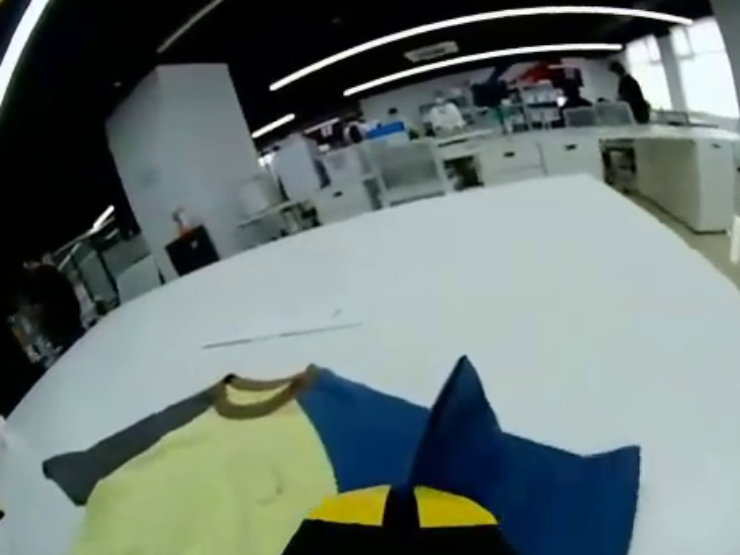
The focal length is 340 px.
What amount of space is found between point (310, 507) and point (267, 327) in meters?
0.341

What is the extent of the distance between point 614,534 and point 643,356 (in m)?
0.160

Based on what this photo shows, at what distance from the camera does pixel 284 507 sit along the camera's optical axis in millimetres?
189

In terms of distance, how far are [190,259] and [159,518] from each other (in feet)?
8.985

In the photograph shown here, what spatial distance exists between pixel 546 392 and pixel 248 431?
25.9 cm

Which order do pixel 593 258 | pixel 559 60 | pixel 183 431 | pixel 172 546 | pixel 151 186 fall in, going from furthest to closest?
pixel 559 60 > pixel 151 186 > pixel 593 258 > pixel 183 431 > pixel 172 546

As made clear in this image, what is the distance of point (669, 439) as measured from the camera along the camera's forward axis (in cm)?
13.5

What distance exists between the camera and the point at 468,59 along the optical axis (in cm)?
528.1

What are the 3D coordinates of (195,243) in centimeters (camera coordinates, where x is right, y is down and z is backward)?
(-143.1, -31.9, -256.9)

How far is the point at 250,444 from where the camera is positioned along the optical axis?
263 millimetres

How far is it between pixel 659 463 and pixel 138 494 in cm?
43.1

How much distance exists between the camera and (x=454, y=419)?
13.3 centimetres

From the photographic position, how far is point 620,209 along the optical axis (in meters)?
0.487

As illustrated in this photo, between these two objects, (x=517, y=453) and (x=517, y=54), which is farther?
(x=517, y=54)

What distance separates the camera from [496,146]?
196.9 cm

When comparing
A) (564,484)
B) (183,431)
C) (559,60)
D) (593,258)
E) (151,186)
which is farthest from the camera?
(559,60)

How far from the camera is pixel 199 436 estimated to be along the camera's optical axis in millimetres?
295

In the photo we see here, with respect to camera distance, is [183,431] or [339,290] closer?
[183,431]

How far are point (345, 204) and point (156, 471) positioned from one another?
221.7cm

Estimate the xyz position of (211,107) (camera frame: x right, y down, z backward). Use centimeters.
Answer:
(-154.1, -170.4, -281.5)

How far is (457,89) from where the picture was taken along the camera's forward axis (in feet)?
18.369

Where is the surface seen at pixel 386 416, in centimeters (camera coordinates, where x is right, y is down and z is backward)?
(1.2, 10.6, -24.8)
